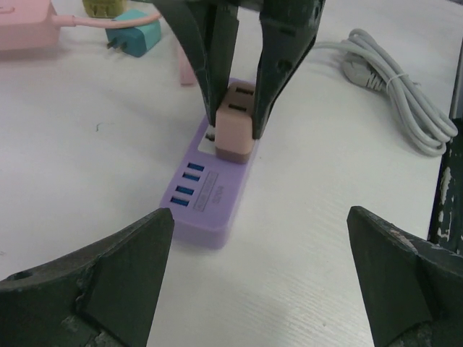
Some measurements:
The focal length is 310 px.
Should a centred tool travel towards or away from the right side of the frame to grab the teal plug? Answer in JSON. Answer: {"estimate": "away from"}
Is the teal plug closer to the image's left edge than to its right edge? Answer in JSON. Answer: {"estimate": "yes"}
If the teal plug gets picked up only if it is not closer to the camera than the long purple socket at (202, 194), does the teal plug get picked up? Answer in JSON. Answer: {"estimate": "yes"}
